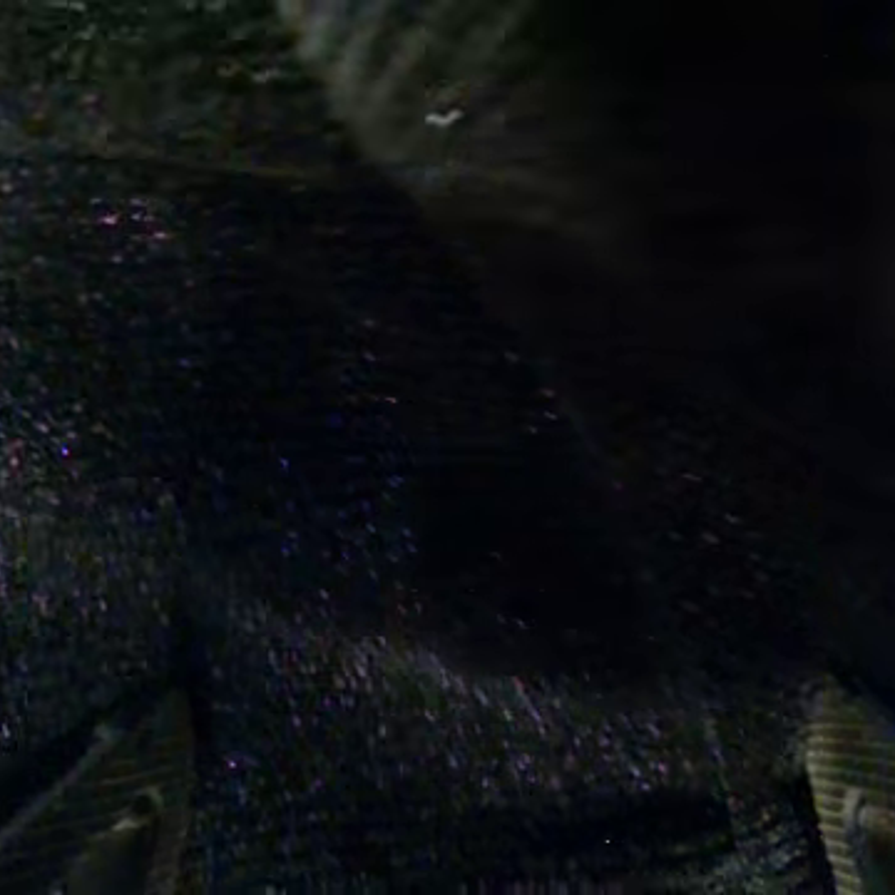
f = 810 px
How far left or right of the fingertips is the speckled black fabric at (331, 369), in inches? 0.8 in to the left.
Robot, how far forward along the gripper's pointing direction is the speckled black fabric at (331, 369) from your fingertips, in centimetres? Estimated 1.9 cm.
